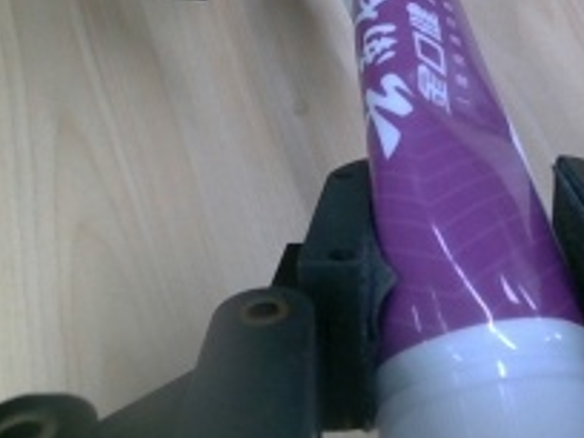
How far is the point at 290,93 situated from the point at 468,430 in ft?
0.589

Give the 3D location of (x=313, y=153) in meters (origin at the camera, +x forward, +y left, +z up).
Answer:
(0.222, -0.008, 0.023)

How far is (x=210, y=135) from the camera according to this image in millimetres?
227

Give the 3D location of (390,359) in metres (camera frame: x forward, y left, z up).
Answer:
(0.078, -0.012, -0.017)

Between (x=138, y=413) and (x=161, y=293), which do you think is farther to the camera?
(x=161, y=293)

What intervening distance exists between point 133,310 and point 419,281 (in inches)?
5.71

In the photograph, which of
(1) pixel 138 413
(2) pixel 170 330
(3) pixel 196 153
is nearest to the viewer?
(1) pixel 138 413

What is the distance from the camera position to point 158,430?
0.066 m

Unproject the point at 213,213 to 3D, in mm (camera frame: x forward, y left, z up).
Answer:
(217, 25, 2)

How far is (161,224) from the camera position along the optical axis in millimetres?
217

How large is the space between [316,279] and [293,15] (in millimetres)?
190

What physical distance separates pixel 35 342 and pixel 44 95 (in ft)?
0.283

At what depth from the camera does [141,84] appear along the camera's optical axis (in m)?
0.236

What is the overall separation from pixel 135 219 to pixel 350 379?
15.2 cm

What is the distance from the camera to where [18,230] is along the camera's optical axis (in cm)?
21.9

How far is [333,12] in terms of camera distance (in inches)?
9.58

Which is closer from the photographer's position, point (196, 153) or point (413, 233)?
point (413, 233)

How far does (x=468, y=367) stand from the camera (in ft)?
0.231

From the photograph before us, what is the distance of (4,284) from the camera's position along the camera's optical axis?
21.3 centimetres

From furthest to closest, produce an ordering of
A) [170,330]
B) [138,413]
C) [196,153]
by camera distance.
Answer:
[196,153] → [170,330] → [138,413]

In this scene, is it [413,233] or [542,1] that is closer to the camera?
[413,233]

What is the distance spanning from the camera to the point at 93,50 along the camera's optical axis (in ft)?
0.795
